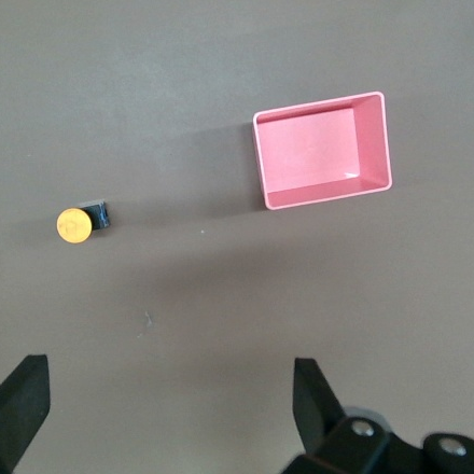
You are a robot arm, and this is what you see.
Query: To move the yellow button at x=74, y=225 closer to the middle of the picture, which way would it have to go, right or left?
Result: Right
Query: Is it true that the part of the pink box at x=321, y=151 is anywhere but the right half of the image?
Result: No
